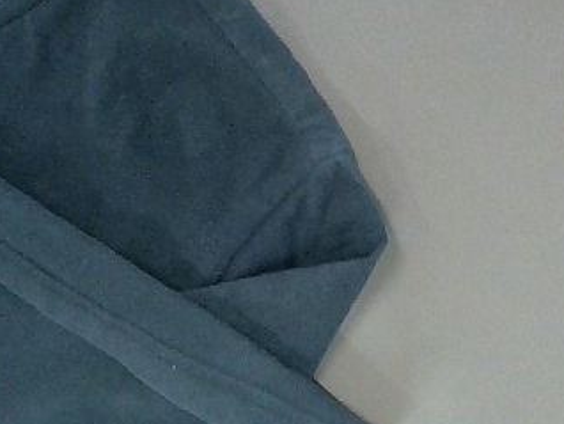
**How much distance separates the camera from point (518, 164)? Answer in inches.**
12.1 in

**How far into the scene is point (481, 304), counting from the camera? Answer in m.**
0.322 m

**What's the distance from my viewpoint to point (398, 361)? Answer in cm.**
33.5 cm

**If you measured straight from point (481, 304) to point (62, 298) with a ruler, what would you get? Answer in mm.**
161 mm

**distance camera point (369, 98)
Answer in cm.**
31.4 cm

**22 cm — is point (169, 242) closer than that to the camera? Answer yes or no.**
no

